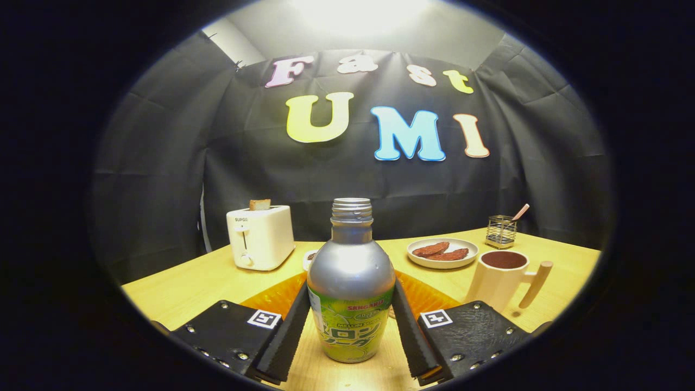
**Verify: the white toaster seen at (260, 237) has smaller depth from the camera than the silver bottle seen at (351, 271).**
no

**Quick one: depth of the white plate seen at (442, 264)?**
0.358 m

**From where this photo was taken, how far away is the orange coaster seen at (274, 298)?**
0.093 m

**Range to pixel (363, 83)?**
0.707 m

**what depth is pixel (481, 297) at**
0.139 m

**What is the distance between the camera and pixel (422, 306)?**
0.084 m

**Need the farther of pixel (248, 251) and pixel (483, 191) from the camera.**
pixel (483, 191)

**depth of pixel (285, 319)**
0.070 m

